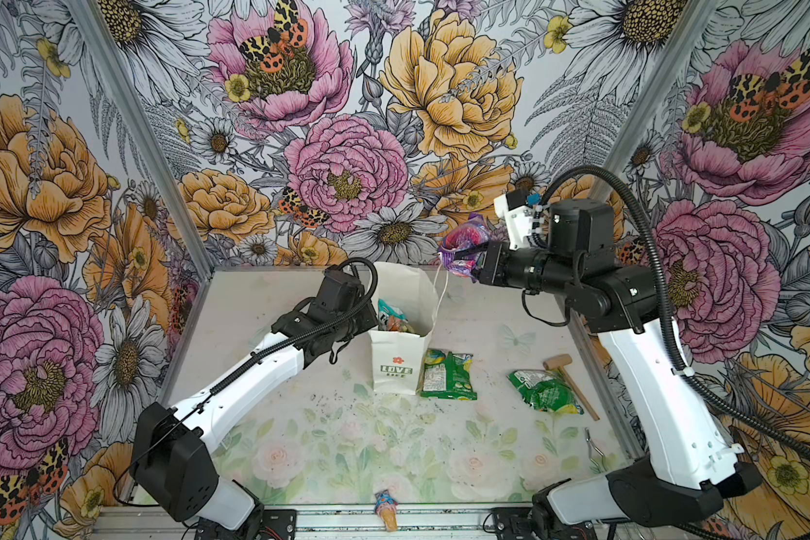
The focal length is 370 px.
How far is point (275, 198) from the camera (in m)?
1.07
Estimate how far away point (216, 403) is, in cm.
45.8
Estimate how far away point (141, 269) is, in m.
0.93
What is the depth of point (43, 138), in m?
0.64
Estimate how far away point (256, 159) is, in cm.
98.4
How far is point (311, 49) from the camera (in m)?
0.80
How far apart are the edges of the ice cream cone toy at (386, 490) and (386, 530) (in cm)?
7.1
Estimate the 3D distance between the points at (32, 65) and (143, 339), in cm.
58.3
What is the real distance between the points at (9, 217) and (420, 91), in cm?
82.4
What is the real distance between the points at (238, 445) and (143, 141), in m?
0.77
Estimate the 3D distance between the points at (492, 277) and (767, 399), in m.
0.55
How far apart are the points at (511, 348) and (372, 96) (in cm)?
75.4
